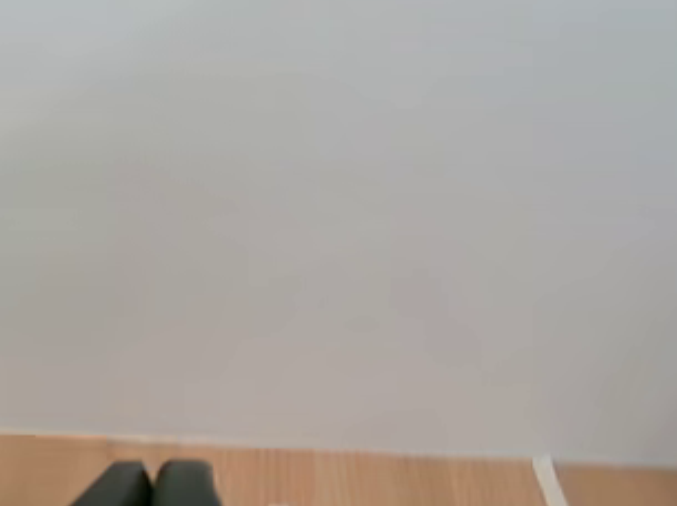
Looking at point x=116, y=373 and point x=211, y=27, what sits nearer the lens is point x=211, y=27.
From the viewpoint of this photo, point x=533, y=205 is 489 millimeters away.
Taking depth into account, point x=378, y=305 and point x=309, y=89 are 133 millimeters apart.
Measured point to point, point x=116, y=373 and point x=74, y=225 are 101 millimeters apart.
The camera is separated from point x=644, y=174 by 484 millimeters.
